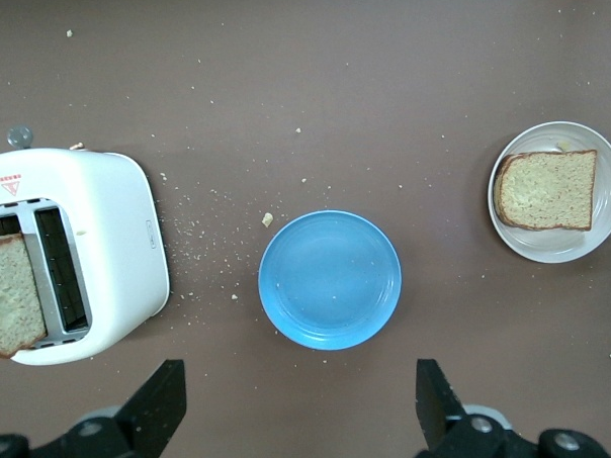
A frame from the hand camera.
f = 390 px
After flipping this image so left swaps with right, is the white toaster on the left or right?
Right
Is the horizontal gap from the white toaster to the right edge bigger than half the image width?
Yes
